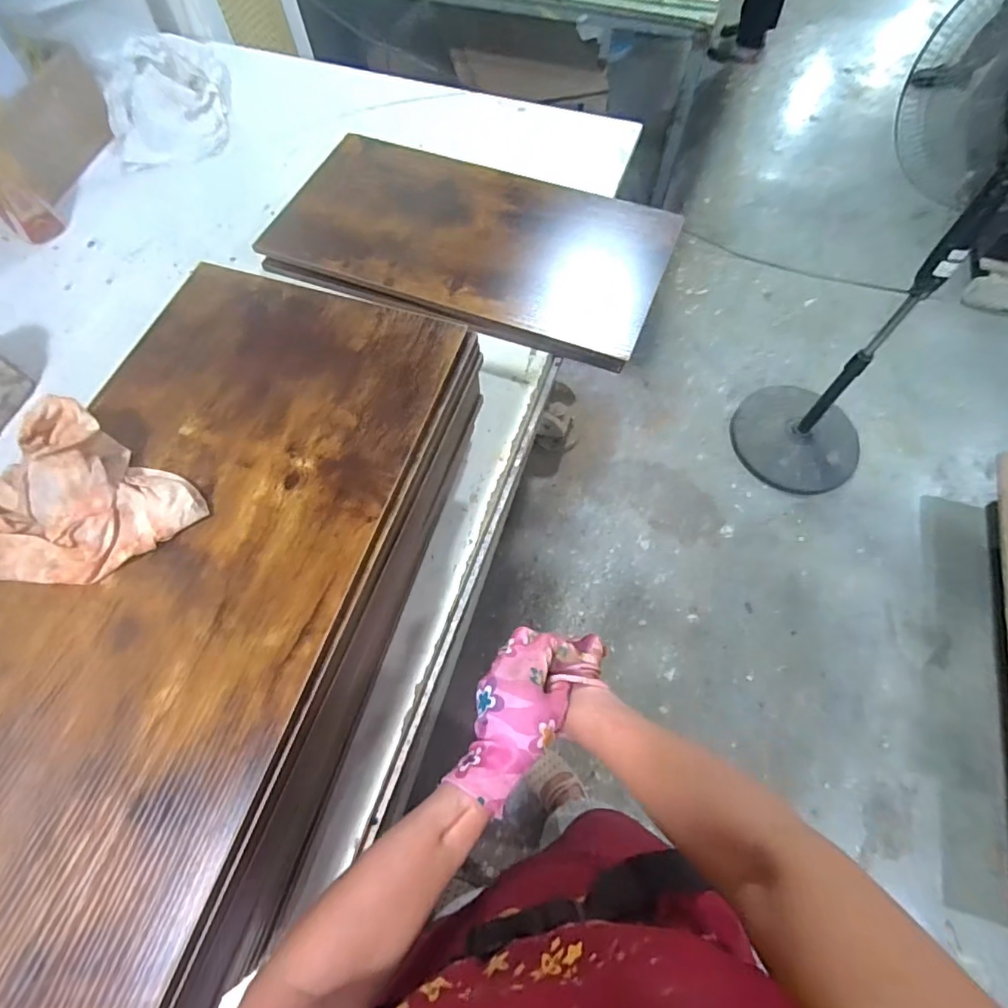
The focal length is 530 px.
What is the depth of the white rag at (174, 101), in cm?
90.0
